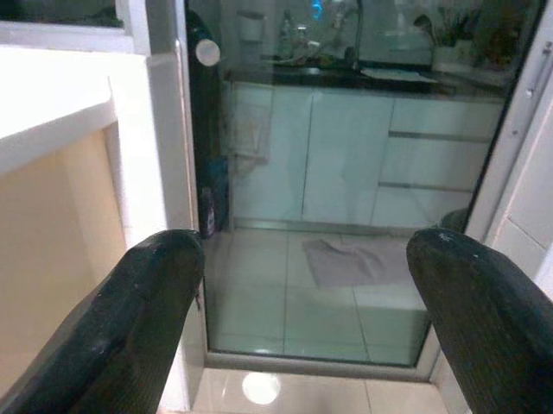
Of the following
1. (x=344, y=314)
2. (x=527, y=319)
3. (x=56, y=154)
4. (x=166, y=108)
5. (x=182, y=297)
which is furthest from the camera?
(x=344, y=314)

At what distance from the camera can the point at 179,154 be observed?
2.197ft

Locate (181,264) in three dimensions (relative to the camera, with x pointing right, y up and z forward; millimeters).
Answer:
(-23, -14, 83)

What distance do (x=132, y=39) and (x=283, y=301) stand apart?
2.312 feet

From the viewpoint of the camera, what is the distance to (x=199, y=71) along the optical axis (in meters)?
0.676

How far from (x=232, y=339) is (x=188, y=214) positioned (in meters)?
0.437

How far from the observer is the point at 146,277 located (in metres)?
0.068

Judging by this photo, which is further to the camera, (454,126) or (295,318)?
(295,318)

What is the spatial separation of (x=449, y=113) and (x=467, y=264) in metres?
0.769

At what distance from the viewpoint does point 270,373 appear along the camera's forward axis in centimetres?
98.4

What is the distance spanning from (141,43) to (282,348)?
2.748 feet

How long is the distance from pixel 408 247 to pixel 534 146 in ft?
2.344

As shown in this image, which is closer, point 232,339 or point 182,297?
point 182,297

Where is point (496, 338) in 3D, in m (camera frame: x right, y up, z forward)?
(0.040, -0.025, 0.066)

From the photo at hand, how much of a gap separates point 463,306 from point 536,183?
2.397ft

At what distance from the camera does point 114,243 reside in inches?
23.05

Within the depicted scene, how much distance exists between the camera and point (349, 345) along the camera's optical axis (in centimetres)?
99.0

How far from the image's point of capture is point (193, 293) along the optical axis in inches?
3.75

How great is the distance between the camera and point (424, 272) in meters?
0.093

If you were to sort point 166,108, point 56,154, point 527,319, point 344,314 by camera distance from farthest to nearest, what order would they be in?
point 344,314 > point 166,108 > point 56,154 > point 527,319

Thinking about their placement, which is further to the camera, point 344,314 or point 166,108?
point 344,314

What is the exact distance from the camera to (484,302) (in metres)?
0.069

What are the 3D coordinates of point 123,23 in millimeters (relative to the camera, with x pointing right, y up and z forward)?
(-222, 259, 495)
